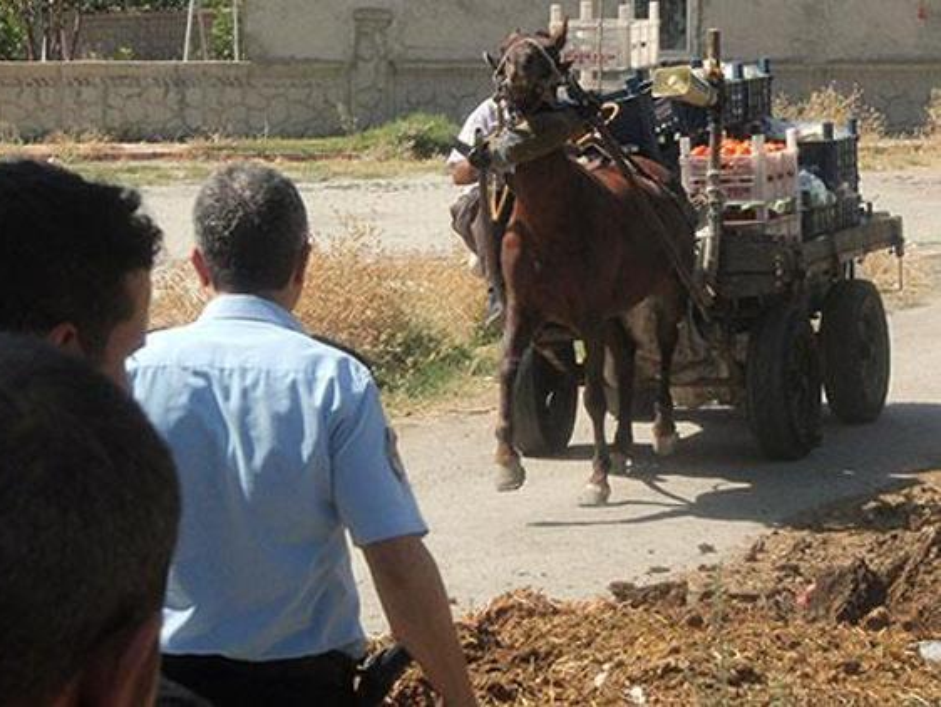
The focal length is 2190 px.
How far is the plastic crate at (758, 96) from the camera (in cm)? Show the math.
Edge pixels: (758, 77), (759, 120)
Actual size ≈ 24.6 cm
Size in the image = √((759 - 758)² + (120 - 77)²) = 43 px
Distance from the camera = focal length · actual size / size in the image = 2190 · 24.6 / 43 = 1252.9 cm
